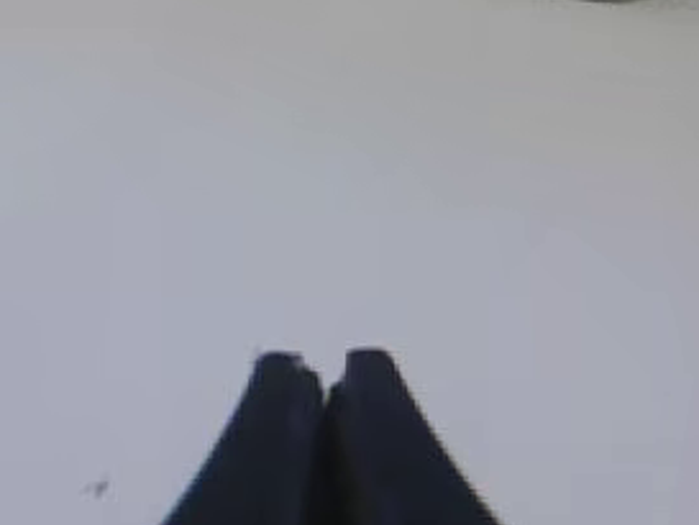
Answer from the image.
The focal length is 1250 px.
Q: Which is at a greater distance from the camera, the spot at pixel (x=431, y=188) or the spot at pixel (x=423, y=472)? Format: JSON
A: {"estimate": "spot at pixel (x=431, y=188)"}
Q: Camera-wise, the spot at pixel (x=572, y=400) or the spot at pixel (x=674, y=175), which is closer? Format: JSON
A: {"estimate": "spot at pixel (x=572, y=400)"}
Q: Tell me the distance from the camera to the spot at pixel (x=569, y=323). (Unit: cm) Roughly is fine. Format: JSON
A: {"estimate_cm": 46}
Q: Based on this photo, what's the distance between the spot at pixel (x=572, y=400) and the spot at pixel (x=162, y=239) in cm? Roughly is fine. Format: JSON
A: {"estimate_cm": 16}
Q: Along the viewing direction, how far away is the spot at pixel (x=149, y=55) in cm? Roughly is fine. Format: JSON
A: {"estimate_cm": 53}
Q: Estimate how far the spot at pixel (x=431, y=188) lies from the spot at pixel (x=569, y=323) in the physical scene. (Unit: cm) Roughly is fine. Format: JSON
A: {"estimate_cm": 8}
